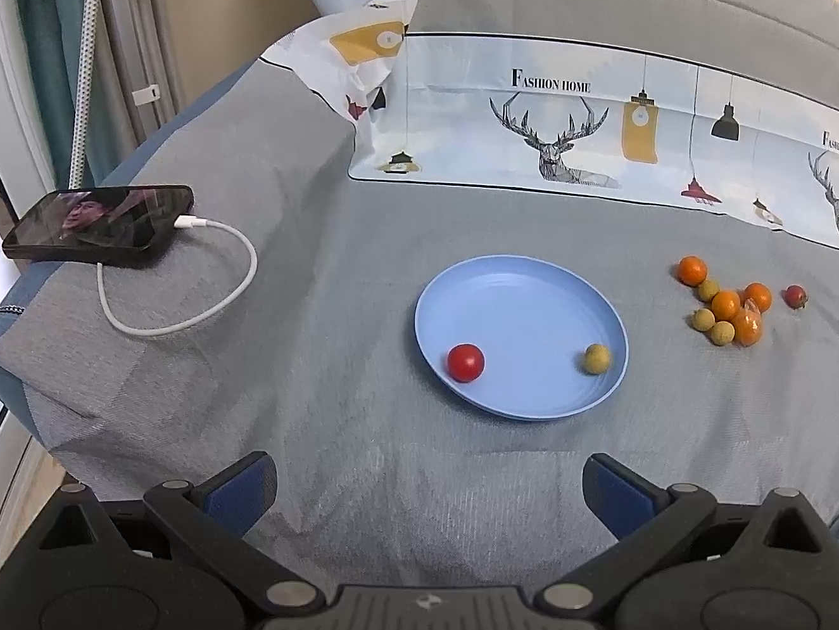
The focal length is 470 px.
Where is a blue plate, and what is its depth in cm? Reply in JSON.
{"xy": [529, 312], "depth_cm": 45.7}
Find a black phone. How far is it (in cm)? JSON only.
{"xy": [114, 224], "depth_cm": 26.1}
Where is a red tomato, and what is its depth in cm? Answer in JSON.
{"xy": [465, 361], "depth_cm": 39.0}
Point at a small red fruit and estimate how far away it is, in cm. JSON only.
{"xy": [796, 298], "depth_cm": 48.6}
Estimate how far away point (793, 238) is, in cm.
59.2
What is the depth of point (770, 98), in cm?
58.2
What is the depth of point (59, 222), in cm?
25.9
